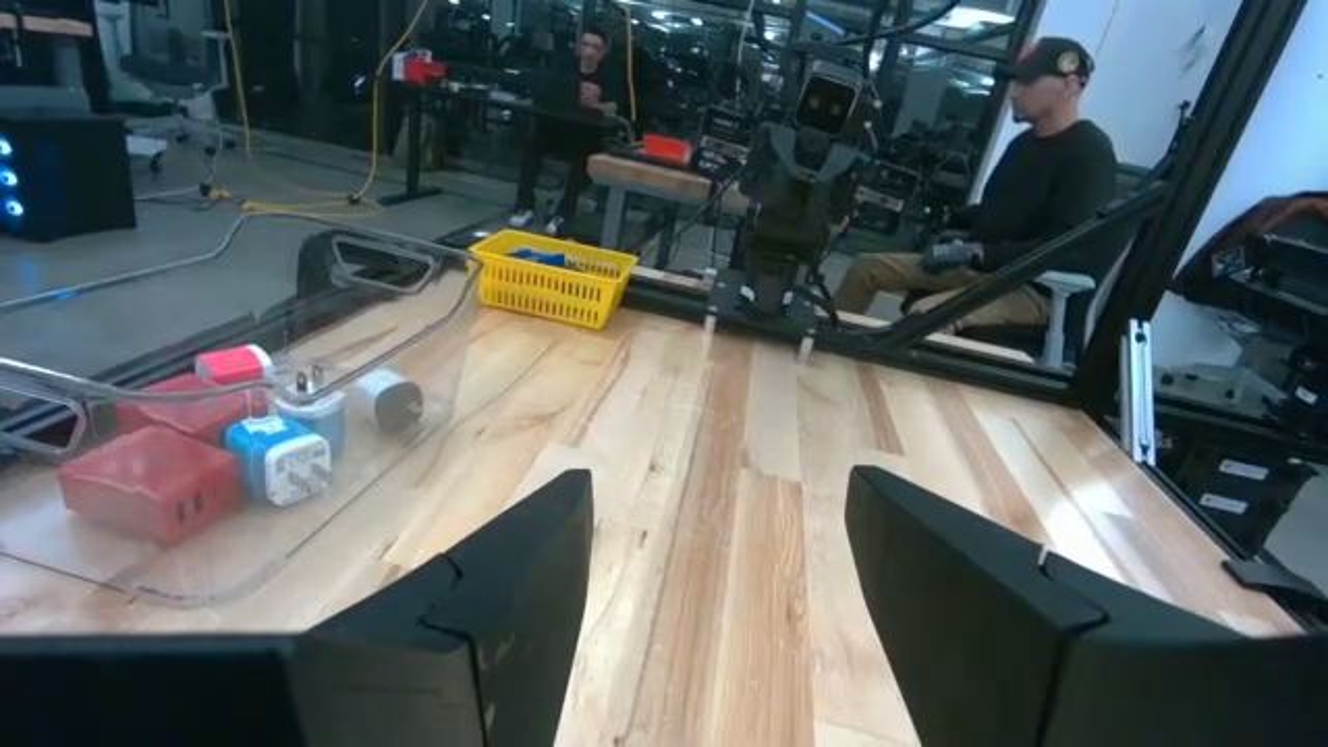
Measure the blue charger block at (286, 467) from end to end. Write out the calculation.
Actual size ≈ 4.7 cm
Edges: (266, 417), (299, 500)
Size in the image = sqrt((299 - 266)^2 + (500 - 417)^2) = 89 px
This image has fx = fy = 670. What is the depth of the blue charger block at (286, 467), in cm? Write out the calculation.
Depth = focal length * actual size / size in the image = 670 * 4.7 / 89 = 35.4 cm
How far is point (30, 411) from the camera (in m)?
0.353
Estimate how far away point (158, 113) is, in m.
4.376
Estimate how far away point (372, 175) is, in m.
4.798
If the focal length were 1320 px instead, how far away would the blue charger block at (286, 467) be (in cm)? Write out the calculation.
Depth = focal length * actual size / size in the image = 1320 * 4.7 / 89 = 69.7 cm
